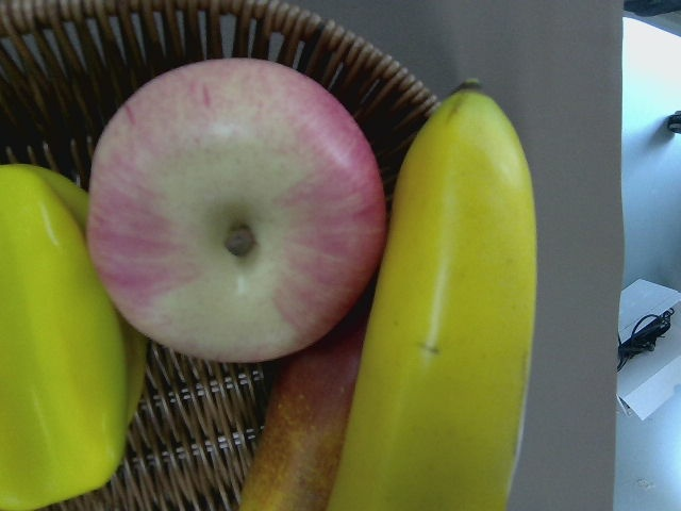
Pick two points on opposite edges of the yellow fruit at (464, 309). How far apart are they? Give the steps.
Actual span ≈ 3.8 cm
Edges: (377, 291), (532, 324)
Span in the image = √((532 - 377)² + (324 - 291)²) = 158 px
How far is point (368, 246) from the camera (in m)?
0.13
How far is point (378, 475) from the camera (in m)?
0.11
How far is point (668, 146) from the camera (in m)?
1.10
